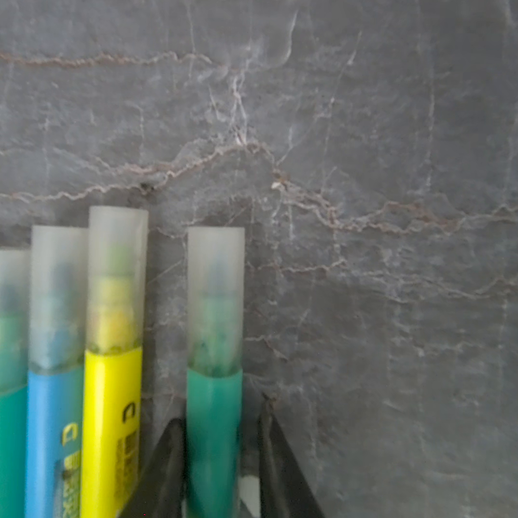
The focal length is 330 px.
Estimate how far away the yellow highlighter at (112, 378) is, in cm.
8.4
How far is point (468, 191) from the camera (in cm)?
9.2
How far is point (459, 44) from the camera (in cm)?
9.0
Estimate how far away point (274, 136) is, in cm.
9.3
